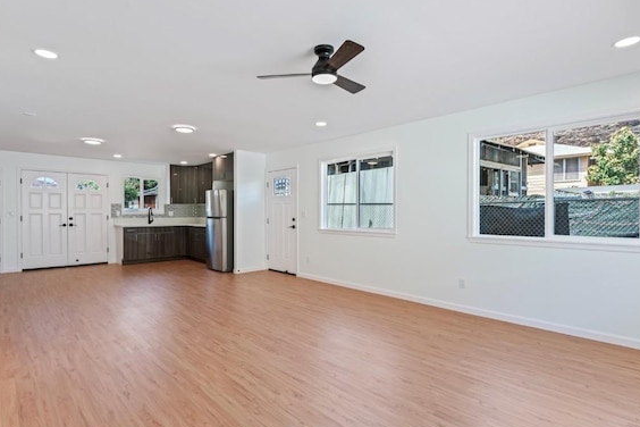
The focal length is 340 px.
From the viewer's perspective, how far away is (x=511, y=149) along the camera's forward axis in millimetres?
3952

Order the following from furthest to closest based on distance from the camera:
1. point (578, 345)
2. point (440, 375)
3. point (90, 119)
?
point (90, 119)
point (578, 345)
point (440, 375)

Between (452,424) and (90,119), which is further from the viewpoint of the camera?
(90,119)

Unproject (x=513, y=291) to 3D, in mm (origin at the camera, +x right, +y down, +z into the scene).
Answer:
(2173, 873, 3783)

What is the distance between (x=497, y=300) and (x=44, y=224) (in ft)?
28.4

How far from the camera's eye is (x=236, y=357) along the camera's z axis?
2.90 m

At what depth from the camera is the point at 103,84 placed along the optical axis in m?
3.24

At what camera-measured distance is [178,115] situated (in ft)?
14.1

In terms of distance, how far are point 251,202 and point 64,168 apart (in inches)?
170

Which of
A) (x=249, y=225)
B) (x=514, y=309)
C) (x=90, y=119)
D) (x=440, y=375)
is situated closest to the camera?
(x=440, y=375)

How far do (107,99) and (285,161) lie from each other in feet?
11.5

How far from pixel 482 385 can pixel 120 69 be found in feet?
12.6

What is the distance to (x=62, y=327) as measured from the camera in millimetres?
3609

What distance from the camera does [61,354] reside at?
2930 mm

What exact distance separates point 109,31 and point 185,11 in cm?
65

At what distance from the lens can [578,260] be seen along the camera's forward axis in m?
3.37

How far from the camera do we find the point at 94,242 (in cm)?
785

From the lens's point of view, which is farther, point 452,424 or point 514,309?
point 514,309

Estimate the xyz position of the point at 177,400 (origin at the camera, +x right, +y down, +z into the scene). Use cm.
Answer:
(-95, 124, 224)

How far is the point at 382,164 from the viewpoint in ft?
17.0

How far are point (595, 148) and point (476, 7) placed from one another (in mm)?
2327

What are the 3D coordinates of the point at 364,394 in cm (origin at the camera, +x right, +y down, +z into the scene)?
(31, 124, 231)

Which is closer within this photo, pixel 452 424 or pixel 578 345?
pixel 452 424
